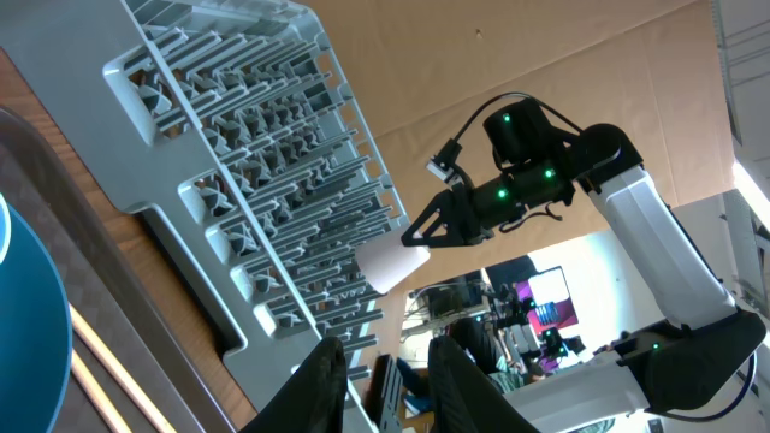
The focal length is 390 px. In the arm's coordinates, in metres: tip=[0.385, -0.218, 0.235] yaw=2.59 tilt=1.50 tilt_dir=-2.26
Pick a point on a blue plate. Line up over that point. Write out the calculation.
Blue plate: at (36, 325)
Going straight down, the gripper lands: left of the image
Gap right in the image ≈ -0.004 m
Gap up in the image ≈ 0.075 m
Image right, in the arm's axes = (cos(yaw), sin(yaw)) = (cos(2.59), sin(2.59)) = (-0.852, 0.524)
Image up, in the arm's axes = (-sin(yaw), cos(yaw)) = (-0.524, -0.852)
Move = gap right × image right + gap up × image up = -0.004 × (-0.852, 0.524) + 0.075 × (-0.524, -0.852) = (-0.036, -0.066) m
Target = tip + move = (0.385, -0.218) + (-0.036, -0.066) = (0.349, -0.284) m
Length of the move = √((-0.036)² + (-0.066)²) = 0.075 m
Lined up to begin with (within 0.02 m)? 0.075 ≥ 0.02, so no
